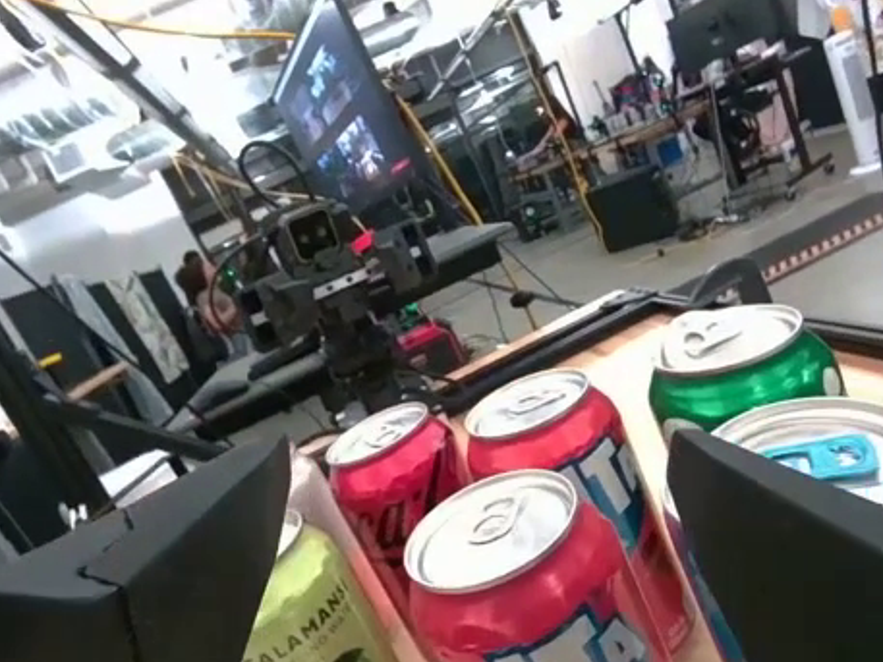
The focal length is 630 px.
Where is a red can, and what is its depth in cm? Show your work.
Pixel: (524, 591)
Endpoints: (429, 648), (626, 562)
Apparent span = √((626 − 429)² + (648 − 562)²) = 215 px
Real span ≈ 5.8 cm
Depth = focal length × real span ÷ apparent span = 630 × 5.8 ÷ 215 = 17.0 cm
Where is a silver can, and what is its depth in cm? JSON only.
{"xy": [843, 439], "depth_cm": 16.0}
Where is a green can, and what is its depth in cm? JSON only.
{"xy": [744, 359], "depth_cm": 20.5}
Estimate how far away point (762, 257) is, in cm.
336.1
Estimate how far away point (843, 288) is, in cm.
261.5
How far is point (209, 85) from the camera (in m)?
4.596
